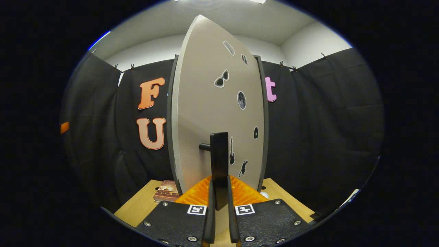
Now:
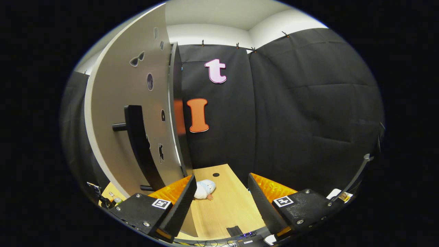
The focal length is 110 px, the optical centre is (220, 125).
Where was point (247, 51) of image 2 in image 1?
[290, 70]
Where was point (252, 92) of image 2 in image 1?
[297, 111]
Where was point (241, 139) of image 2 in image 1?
[286, 155]
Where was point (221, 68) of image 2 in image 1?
[272, 87]
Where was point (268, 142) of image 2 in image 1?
[309, 158]
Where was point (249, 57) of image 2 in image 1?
[292, 77]
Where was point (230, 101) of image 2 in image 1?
[280, 119]
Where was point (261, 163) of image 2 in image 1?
[299, 178]
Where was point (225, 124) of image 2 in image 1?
[275, 141]
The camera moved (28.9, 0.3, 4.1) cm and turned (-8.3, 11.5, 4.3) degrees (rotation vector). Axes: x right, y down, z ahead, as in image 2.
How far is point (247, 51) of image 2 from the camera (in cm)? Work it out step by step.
In image 1: (290, 70)
Lens distortion: too large to triangulate
Estimated depth ≈ 102.9 cm
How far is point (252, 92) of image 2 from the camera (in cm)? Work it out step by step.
In image 1: (297, 111)
Lens distortion: too large to triangulate
Estimated depth ≈ 106.8 cm
